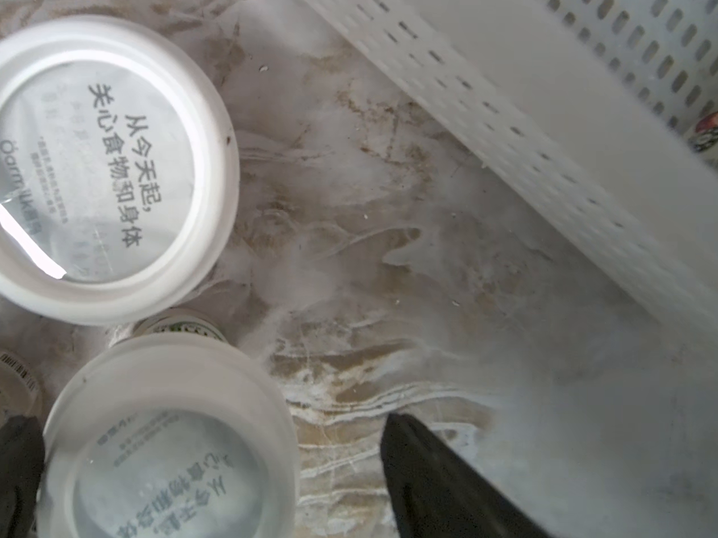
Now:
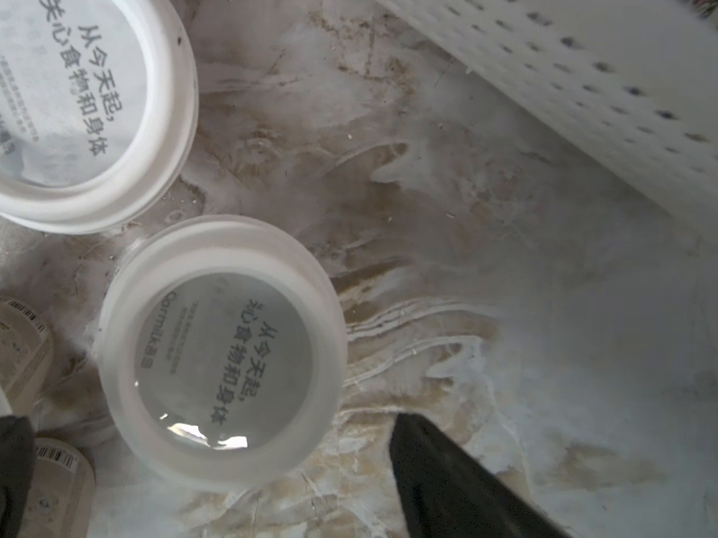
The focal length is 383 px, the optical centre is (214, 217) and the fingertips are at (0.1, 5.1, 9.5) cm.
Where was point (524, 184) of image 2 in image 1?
[527, 280]
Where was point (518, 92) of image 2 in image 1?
[533, 197]
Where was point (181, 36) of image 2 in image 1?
[230, 135]
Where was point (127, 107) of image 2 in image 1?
[167, 200]
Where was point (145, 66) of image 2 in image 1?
[193, 165]
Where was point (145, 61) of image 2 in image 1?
[194, 160]
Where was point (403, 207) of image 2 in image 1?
[411, 291]
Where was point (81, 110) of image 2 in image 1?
[116, 197]
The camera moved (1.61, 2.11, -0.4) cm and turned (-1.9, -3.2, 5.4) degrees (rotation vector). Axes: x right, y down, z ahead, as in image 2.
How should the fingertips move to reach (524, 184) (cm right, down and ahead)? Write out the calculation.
Match in image 1: (527, 280)
Lens distortion: small, but non-square pixels can throw off triangulation
Depth ≈ 17.6 cm
Right of the camera = (x − centre x) × depth ÷ focal length = (524 − 214) × 17.6 ÷ 383 = 14.2 cm
Down from the camera = (y − centre y) × depth ÷ focal length = (184 − 217) × 17.6 ÷ 383 = -1.5 cm
Offset = (right, down, depth) − fingertips = (14.2, -1.5, 17.6) − (0.1, 5.1, 9.5) = (14.1, -6.6, 8.1) cm
Between the fingers? no
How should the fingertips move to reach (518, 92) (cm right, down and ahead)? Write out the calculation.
Match in image 1: (533, 197)
Lens distortion: small, but non-square pixels can throw off triangulation
Depth ≈ 15.2 cm
Right of the camera ≈ 12.1 cm
Down from the camera ≈ -4.6 cm
Offset = (right, down, depth) − fingertips = (12.1, -4.6, 15.2) − (0.1, 5.1, 9.5) = (12.0, -9.7, 5.7) cm
Between the fingers? no
